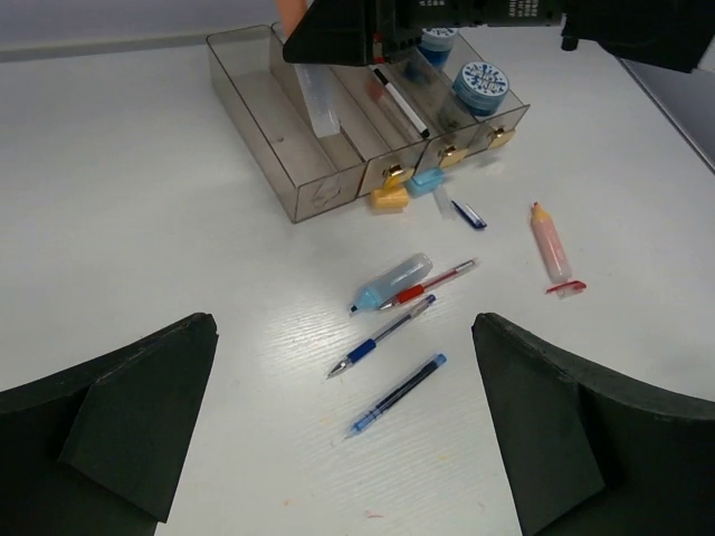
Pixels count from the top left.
How far back from the lens is point <484, 226>? Give it in centimetres. Leave out the unit. -> 50.4
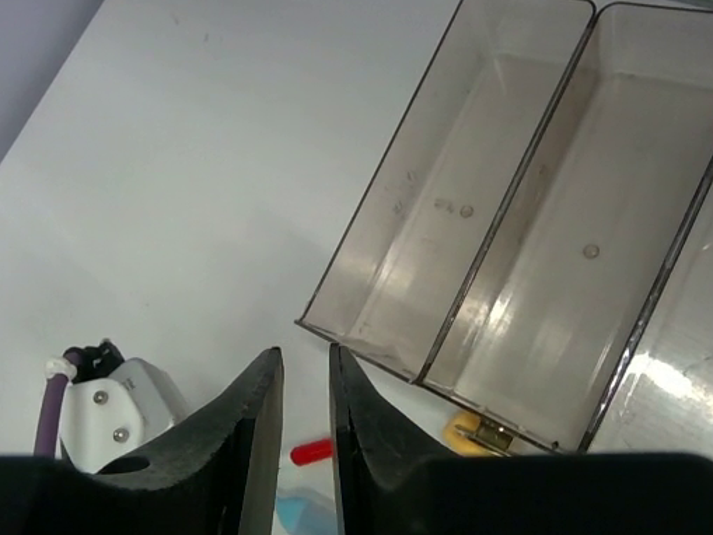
How far back from the lens is point <596, 111>? Give it in centimetres. Leave out the unit. -> 34.7
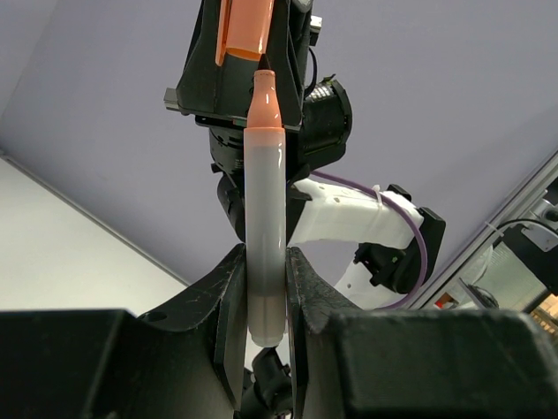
How far back from the lens is point <86, 162>? Give it in centimetres. Leave out the unit. -> 79.5
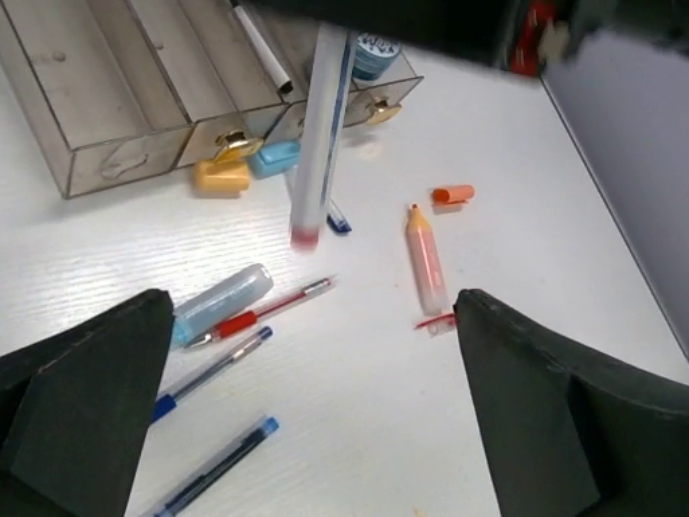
How far back from the lens is point <47, 147>? Give it in centimetres. Leave out the unit. -> 32.8
